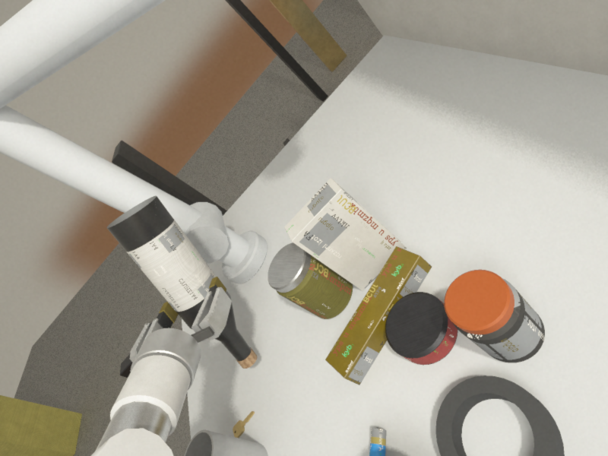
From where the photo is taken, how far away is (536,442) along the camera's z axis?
34.2 centimetres

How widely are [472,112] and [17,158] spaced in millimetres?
738

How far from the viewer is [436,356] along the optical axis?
0.451m

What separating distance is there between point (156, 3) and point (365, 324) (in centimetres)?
46.4

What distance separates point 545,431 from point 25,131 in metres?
0.772

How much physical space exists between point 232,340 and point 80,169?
0.382m

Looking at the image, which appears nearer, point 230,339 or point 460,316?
point 460,316

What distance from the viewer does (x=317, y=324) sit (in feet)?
2.078

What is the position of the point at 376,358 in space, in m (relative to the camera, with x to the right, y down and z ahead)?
(0.099, 0.178, 0.524)

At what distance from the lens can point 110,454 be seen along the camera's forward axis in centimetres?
29.0

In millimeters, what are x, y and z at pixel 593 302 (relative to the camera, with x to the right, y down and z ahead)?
(292, 75, 387)

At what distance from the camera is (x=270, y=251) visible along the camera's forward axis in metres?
0.842

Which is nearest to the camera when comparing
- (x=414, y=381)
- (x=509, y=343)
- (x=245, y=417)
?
(x=509, y=343)

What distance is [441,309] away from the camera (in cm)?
45.7

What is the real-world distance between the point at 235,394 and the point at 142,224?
14.40 inches

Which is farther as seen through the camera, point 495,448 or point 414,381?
point 414,381

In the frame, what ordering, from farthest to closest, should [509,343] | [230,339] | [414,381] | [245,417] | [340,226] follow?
1. [245,417]
2. [230,339]
3. [340,226]
4. [414,381]
5. [509,343]

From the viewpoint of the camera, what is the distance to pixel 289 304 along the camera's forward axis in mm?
706

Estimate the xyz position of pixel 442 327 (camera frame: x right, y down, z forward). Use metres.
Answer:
(0.161, 0.116, 0.445)

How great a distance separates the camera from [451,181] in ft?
1.948

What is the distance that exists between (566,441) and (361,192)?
18.93 inches

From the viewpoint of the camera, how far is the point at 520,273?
1.476ft
